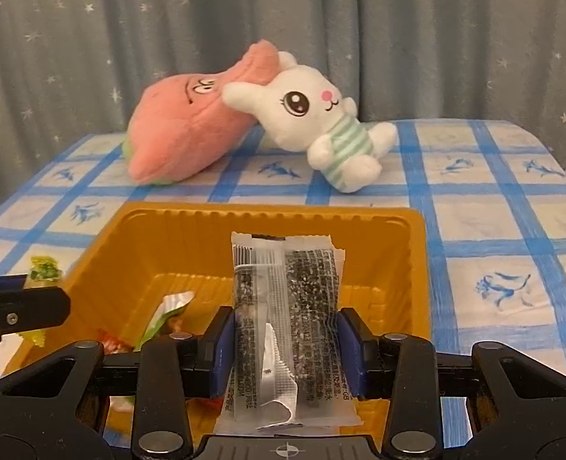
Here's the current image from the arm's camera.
<question>Give the depth of the spot at pixel (300,256) relative to the camera. [meters] Use a full sentence.</question>
<answer>The distance from the camera to the spot at pixel (300,256) is 0.153 meters.</answer>
<question>Which one is closer up, the spot at pixel (482,263) or the spot at pixel (296,40)? Use a full sentence.</question>
<answer>The spot at pixel (482,263) and the spot at pixel (296,40) differ in depth, and the closer of them is the spot at pixel (482,263).</answer>
<question>Out of the spot at pixel (417,379) and the spot at pixel (119,277), which is closer in? Use a full sentence.</question>
<answer>Measured from the camera, the closer of the spot at pixel (417,379) and the spot at pixel (119,277) is the spot at pixel (417,379).</answer>
